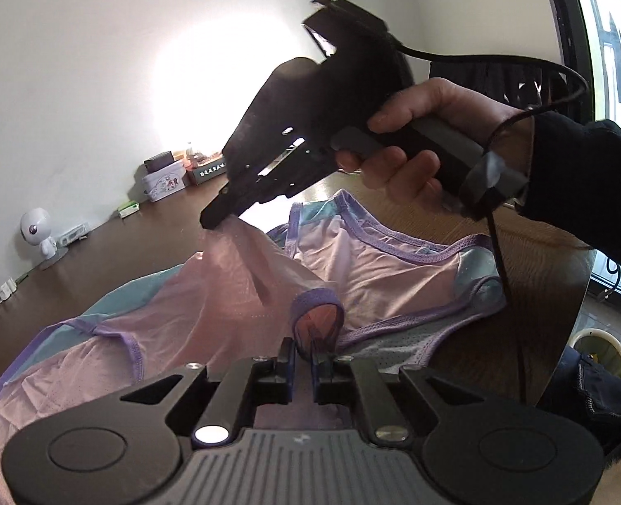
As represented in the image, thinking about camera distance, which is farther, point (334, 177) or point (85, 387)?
point (334, 177)

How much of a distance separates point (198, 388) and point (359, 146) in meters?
0.164

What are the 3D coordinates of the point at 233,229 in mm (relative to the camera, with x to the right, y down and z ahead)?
(-58, -17, 230)

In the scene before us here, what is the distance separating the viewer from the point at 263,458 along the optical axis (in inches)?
1.94

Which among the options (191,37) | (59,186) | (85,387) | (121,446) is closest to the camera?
(121,446)

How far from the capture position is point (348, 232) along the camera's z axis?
298mm

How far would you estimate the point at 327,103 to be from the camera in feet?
0.580

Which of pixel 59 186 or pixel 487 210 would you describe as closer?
pixel 487 210

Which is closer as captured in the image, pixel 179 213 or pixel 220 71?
pixel 179 213

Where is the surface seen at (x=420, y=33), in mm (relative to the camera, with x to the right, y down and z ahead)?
(465, -930, 1002)

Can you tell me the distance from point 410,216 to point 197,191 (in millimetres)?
448

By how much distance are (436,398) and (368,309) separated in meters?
0.139

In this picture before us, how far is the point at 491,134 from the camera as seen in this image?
161 millimetres

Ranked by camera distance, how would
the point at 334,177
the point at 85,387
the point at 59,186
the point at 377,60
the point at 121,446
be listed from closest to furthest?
the point at 121,446
the point at 377,60
the point at 85,387
the point at 334,177
the point at 59,186

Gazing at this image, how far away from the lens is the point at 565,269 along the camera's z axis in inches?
7.32

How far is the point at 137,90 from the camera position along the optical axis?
594 millimetres

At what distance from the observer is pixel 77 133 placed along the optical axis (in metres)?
0.541

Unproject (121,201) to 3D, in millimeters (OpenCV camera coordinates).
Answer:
(-468, -133, 662)

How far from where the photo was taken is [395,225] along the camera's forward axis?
0.297 metres

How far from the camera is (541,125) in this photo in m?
0.148

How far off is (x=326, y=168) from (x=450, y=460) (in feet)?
0.744

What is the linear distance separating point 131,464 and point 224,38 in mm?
899

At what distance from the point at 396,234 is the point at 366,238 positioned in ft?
0.095
